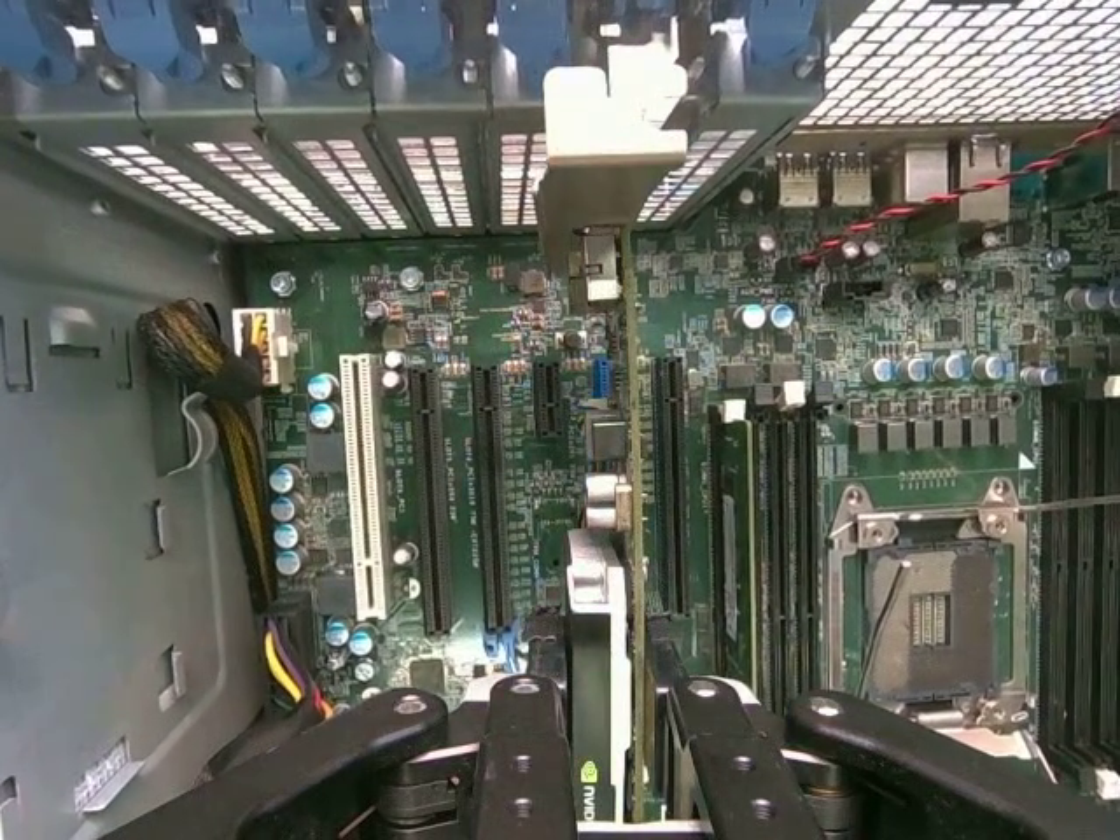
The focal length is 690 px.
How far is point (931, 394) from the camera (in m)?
0.243
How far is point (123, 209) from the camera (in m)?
0.162
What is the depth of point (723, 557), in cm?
23.9
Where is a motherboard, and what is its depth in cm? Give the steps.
Pixel: (849, 450)
Edge pixels: (270, 464), (1075, 464)
Span in the image = 1075 - 270 = 805 px
Real span ≈ 28.4 cm
Depth = focal length × real span / span in the image = 690 × 28.4 / 805 = 24.3 cm
